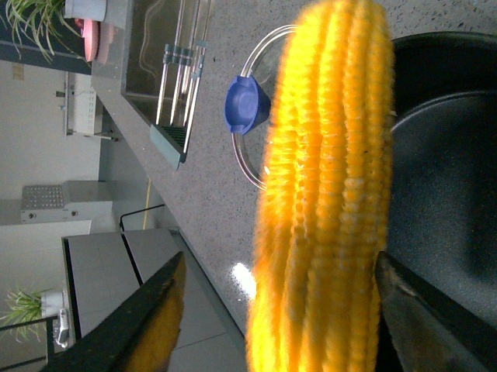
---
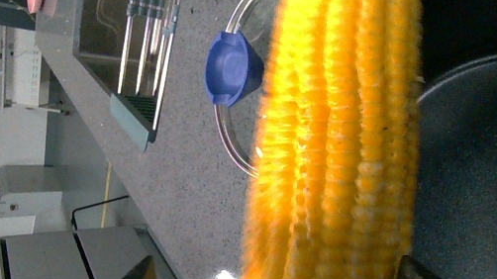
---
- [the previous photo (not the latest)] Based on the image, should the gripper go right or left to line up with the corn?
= right
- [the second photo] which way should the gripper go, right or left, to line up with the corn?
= right
